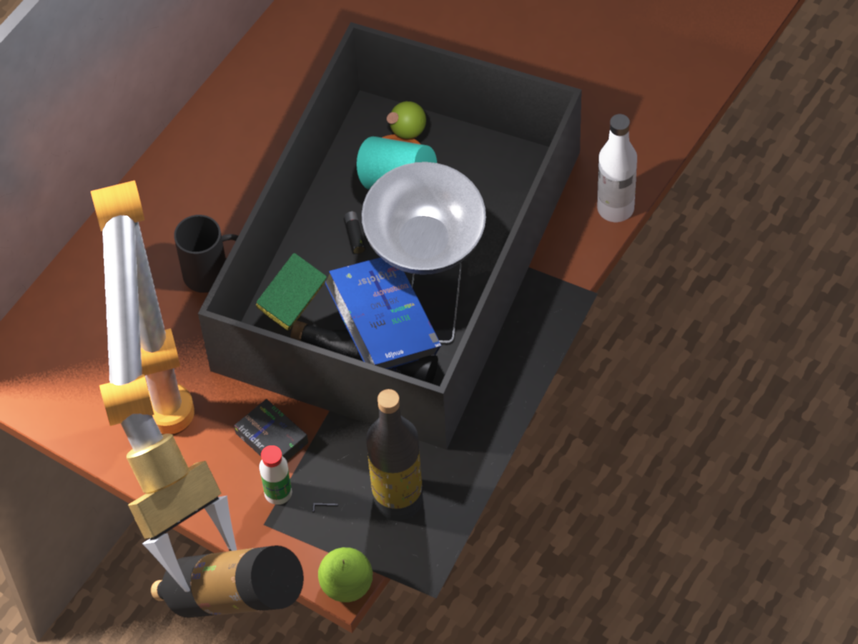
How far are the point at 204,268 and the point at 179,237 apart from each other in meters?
0.064

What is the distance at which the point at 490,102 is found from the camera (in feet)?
13.477

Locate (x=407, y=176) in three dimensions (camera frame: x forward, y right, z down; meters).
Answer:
(3.932, -0.033, -0.228)

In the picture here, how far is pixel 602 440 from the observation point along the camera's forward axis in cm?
491.1

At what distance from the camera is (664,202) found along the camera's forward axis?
5.206 m

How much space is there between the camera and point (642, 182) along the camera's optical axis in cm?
410.6

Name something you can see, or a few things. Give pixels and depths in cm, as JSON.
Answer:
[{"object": "box", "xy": [270, 431], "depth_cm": 385.1}]

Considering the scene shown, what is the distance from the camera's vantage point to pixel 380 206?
12.880 feet

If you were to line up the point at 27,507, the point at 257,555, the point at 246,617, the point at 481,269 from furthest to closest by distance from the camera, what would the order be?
the point at 246,617, the point at 27,507, the point at 481,269, the point at 257,555

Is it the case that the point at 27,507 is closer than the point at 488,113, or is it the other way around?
the point at 488,113

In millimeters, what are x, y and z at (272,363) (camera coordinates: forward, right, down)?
(3838, -239, 63)

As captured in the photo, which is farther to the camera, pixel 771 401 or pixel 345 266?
pixel 771 401

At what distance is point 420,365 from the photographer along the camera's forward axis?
3.862 meters

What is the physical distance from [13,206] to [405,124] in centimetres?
64.8

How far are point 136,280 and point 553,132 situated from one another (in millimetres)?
863

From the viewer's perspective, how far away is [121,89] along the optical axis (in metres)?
4.002

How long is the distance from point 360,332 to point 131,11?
2.043 feet

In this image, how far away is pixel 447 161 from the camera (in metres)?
4.139
